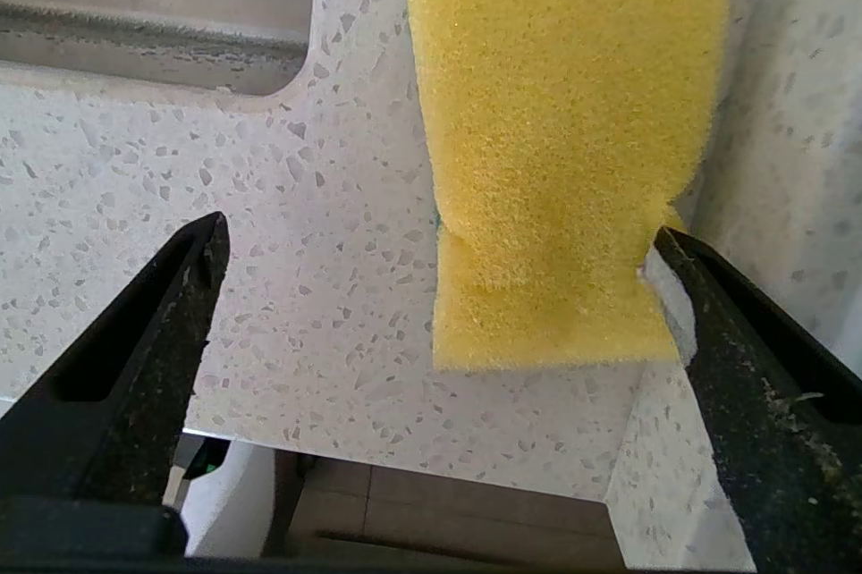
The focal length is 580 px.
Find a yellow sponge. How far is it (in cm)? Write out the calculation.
Location: (566, 147)
Edges: (430, 156), (702, 156)
Size in pixels = 702 − 430 = 272 px
Real size ≈ 6.3 cm
Distance from the camera = focal length × real size / size in pixels = 580 × 6.3 / 272 = 13.4 cm
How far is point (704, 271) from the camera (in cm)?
10.6
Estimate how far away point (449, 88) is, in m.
0.131
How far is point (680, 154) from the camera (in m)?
0.133
